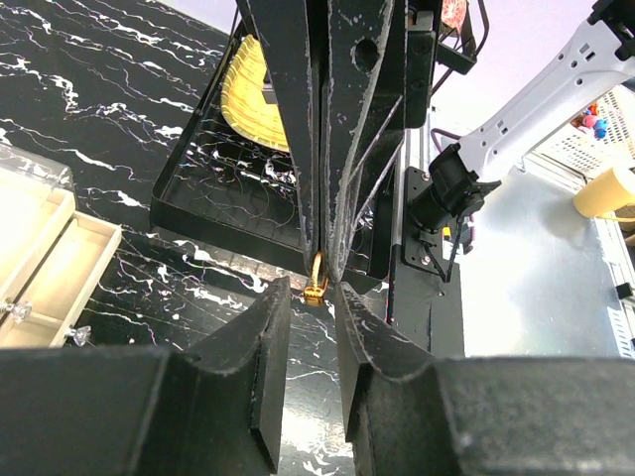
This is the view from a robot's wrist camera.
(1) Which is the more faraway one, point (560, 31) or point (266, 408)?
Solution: point (560, 31)
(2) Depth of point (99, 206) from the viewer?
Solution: 44.2 cm
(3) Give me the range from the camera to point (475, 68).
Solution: 76.7 cm
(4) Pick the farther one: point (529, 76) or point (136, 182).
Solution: point (529, 76)
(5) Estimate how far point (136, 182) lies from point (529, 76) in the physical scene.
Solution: 76.1 cm
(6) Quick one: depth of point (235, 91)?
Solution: 54.1 cm
